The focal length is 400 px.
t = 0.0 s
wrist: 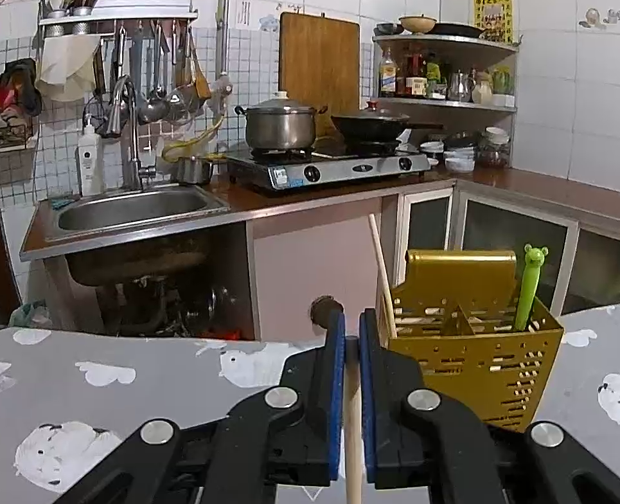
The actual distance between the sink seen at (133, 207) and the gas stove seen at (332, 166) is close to 645 millimeters.
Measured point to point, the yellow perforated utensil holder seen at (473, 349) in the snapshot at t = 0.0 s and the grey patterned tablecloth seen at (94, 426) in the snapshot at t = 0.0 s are 362 millimeters apart.
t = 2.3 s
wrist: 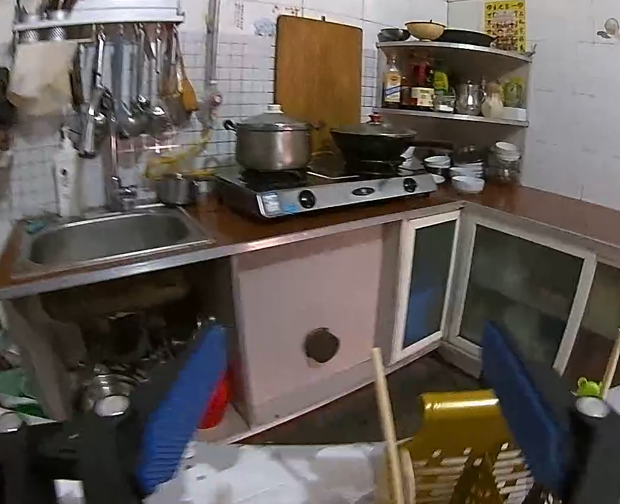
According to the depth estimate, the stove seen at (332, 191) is 1158 millimeters from the camera.
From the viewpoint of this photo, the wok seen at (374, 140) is 1321 millimeters away.
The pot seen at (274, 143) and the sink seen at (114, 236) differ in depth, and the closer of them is the sink.
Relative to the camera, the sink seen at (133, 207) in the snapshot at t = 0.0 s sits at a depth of 1112 millimeters.
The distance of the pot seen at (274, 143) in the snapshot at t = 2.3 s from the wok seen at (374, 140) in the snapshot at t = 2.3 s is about 379 millimeters.
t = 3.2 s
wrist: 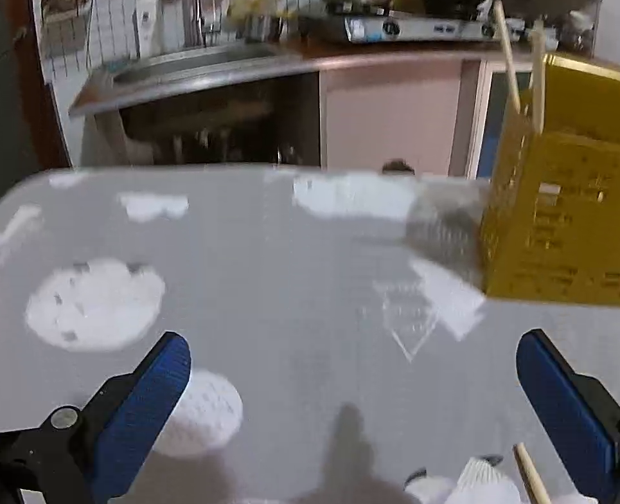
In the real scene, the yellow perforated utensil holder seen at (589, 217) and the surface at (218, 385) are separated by 251 millimeters, point to point.
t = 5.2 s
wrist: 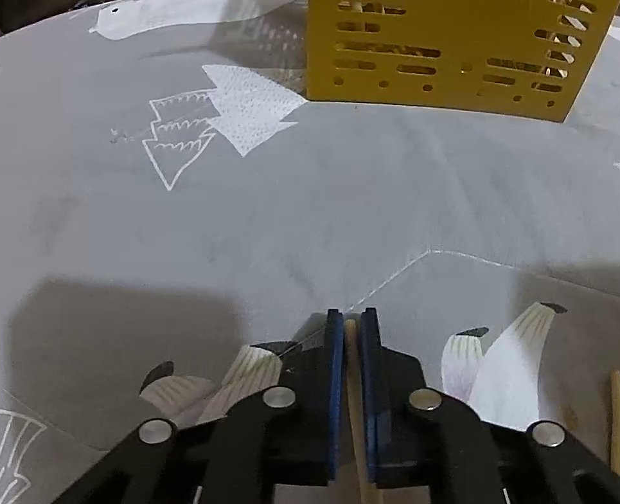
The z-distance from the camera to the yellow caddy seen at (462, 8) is 140 millimeters.
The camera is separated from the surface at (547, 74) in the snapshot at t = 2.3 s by 1480 millimeters.
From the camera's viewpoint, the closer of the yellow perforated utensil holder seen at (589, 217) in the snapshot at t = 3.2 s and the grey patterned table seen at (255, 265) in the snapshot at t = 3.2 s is the yellow perforated utensil holder.
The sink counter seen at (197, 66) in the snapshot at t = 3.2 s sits 909 millimeters from the camera.
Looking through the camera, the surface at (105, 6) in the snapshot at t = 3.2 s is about 1035 millimeters away.
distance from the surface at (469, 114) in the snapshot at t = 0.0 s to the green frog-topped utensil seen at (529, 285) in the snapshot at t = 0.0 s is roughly 1929 millimeters
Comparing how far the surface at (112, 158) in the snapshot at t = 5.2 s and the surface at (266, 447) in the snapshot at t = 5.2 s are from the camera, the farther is the surface at (112, 158) in the snapshot at t = 5.2 s.
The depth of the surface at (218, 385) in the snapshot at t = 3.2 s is 219 millimeters.
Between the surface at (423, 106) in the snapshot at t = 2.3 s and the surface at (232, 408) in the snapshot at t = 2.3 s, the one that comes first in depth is the surface at (232, 408) in the snapshot at t = 2.3 s.
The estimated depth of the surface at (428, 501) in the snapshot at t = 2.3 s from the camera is 264 millimeters.
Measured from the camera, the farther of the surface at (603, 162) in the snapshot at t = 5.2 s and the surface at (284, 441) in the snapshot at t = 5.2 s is the surface at (603, 162) in the snapshot at t = 5.2 s.
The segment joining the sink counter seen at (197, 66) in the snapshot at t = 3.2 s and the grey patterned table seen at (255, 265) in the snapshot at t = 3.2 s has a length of 814 millimeters.
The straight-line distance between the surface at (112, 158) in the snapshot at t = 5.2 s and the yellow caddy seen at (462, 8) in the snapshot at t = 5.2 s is 174 millimeters.
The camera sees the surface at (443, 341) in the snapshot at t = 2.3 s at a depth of 1624 millimeters.
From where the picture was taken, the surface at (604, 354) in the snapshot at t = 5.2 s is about 117 millimeters away.
